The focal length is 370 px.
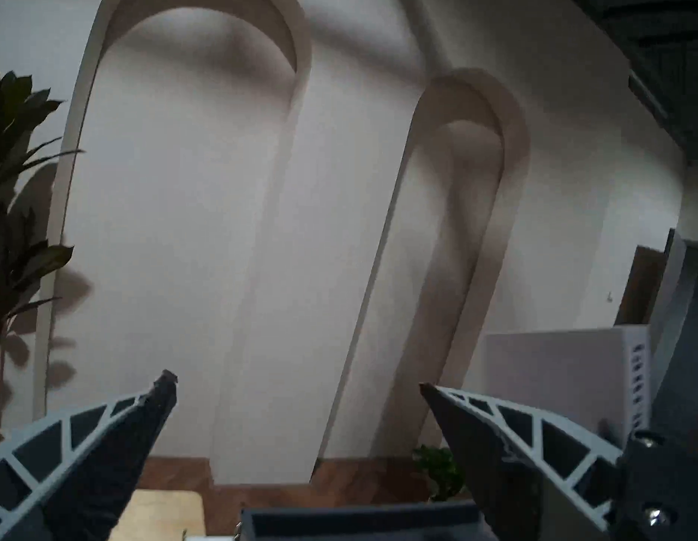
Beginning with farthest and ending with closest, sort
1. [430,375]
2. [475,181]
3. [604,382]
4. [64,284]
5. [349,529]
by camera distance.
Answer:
[430,375]
[475,181]
[64,284]
[349,529]
[604,382]

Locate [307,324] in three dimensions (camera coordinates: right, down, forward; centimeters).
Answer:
(-17.4, 23.2, 157.5)

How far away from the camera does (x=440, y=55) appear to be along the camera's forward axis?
5.291ft

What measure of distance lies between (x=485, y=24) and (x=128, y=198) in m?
1.825

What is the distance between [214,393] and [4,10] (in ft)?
5.774

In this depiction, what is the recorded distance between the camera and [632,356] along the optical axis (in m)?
0.277

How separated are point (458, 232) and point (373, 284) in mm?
589

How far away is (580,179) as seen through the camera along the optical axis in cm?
218.1

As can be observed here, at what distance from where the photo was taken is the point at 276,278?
1474 millimetres

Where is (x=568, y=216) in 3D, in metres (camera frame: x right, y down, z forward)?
(1.323, -0.326, 2.182)

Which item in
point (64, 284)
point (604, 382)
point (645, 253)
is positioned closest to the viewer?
point (604, 382)

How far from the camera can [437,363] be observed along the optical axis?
7.239ft

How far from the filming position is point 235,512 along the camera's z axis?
1.411 meters

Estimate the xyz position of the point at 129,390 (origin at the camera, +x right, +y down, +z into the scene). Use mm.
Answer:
(-982, 538, 1472)

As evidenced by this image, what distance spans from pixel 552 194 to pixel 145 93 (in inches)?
83.43

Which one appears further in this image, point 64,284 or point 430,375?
point 430,375

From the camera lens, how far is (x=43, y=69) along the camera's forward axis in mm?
973

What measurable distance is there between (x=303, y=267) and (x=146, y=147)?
0.796 meters

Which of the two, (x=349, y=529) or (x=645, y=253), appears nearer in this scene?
(x=349, y=529)

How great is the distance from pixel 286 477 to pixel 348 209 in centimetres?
132.8

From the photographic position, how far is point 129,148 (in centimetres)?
131.2

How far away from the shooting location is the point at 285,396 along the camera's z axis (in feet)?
5.240

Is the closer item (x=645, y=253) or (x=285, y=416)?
(x=285, y=416)
